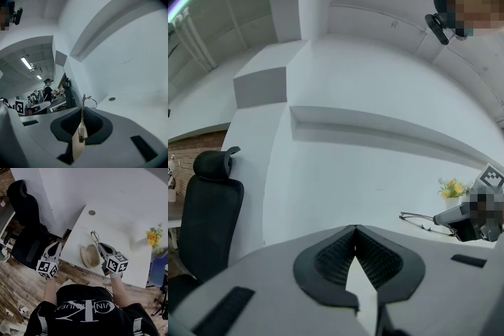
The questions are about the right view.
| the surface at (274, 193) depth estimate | 525 millimeters. |
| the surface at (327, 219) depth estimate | 609 millimeters. |
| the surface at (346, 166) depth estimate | 681 millimeters. |
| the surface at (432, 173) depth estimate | 678 millimeters. |
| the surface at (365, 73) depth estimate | 663 millimeters. |
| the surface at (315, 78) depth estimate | 644 millimeters. |
